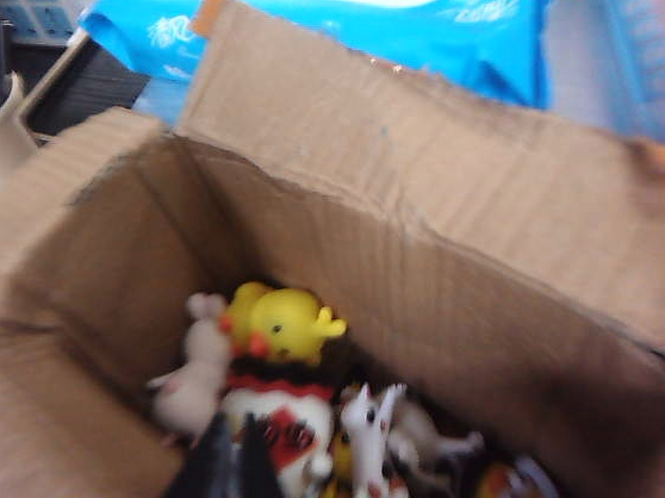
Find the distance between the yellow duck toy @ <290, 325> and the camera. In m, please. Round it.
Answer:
0.25 m
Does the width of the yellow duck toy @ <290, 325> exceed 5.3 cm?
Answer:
nope
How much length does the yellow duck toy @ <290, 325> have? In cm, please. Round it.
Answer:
5 cm
